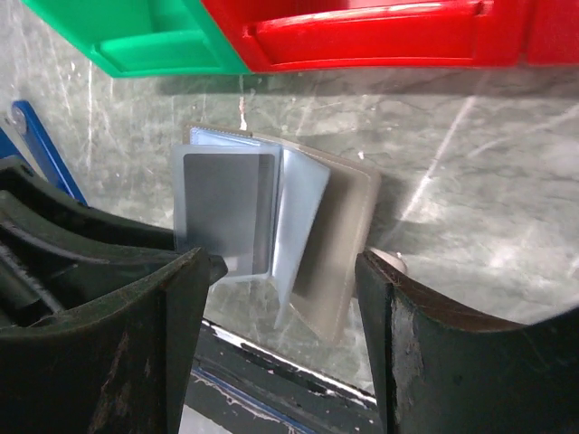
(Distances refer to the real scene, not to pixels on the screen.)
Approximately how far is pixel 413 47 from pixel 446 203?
0.268 ft

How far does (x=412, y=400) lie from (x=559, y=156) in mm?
132

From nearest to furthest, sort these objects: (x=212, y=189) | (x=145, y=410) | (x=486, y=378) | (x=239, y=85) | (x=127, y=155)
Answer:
(x=486, y=378), (x=145, y=410), (x=212, y=189), (x=239, y=85), (x=127, y=155)

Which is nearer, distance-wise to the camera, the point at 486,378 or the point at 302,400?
the point at 486,378

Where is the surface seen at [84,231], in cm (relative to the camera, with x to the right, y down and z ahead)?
(-11.5, 0.9, 19.1)

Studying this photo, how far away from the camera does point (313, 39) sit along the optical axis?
0.150 meters

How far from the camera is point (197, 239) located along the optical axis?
0.652 feet

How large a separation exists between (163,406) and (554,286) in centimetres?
17.5

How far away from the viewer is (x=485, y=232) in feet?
0.579

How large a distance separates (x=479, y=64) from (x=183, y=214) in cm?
15.3

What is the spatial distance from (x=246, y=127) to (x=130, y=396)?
0.604ft

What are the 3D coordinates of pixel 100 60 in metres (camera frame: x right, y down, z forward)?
(-0.125, -0.099, 0.225)

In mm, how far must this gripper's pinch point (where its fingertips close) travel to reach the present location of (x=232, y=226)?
68

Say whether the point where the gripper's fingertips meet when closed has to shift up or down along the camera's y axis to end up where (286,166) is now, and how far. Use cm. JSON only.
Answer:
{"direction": "up", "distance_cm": 4.5}

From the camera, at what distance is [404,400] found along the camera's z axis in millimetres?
86

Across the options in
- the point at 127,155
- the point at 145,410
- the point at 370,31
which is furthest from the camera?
the point at 127,155

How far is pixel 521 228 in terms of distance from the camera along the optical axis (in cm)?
16.7

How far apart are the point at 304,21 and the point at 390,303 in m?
0.117

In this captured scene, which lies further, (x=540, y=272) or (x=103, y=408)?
(x=540, y=272)

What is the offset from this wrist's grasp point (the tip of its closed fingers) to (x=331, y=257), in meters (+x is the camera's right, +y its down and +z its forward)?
(0.023, 0.007, 0.048)

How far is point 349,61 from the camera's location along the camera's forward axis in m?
0.153

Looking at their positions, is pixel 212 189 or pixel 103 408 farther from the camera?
pixel 212 189

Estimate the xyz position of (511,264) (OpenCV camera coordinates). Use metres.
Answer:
(0.106, 0.025, 0.174)

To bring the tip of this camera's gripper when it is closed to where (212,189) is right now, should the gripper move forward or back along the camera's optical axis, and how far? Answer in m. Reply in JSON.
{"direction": "forward", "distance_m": 0.045}

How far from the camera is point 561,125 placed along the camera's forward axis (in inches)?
5.86

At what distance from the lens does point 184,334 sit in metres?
0.117

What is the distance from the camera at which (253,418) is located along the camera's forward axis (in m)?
0.312
